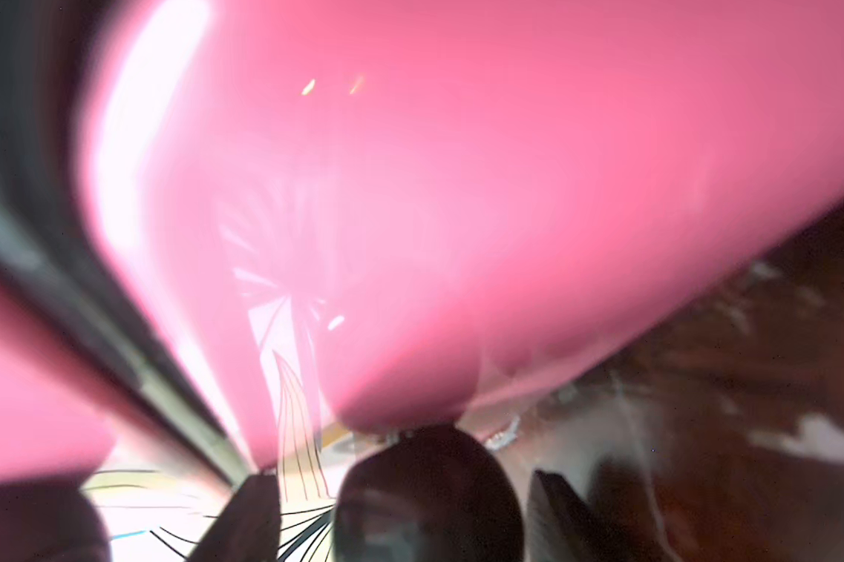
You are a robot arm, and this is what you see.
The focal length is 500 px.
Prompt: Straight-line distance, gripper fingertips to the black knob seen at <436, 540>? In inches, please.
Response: About 0.9in straight-line.

